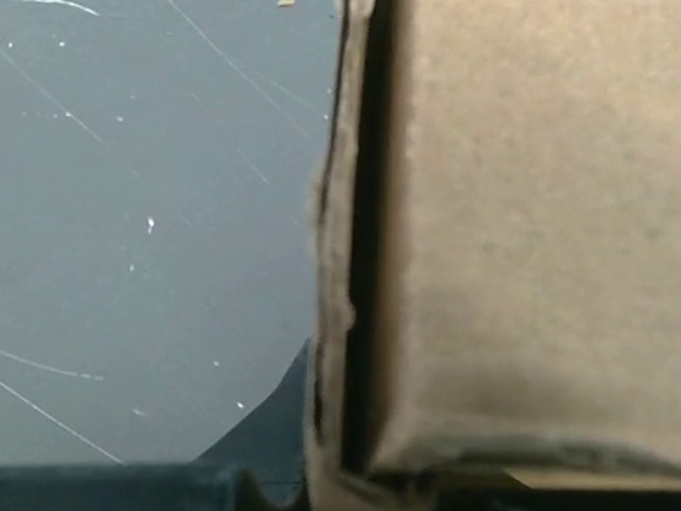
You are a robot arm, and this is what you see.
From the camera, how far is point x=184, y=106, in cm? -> It's about 28.0 cm away.
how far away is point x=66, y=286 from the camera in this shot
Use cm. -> Estimated at 23.0 cm.
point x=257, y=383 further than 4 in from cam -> yes
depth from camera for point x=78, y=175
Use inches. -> The depth is 10.1 in.
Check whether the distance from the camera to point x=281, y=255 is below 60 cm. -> yes
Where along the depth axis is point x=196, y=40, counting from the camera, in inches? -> 11.9 in or so.
